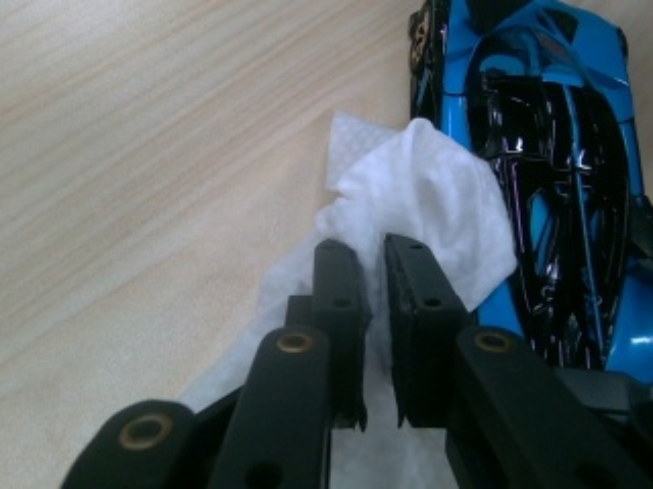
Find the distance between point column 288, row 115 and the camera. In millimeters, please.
Roughly 144 millimeters.

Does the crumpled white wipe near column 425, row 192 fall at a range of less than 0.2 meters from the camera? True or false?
True.

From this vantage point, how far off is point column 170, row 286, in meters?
About 0.120 meters.

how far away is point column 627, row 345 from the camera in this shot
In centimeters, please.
The depth is 10.6 centimeters.

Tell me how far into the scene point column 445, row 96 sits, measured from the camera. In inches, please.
Roughly 5.0 inches.

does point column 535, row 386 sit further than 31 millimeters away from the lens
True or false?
True.

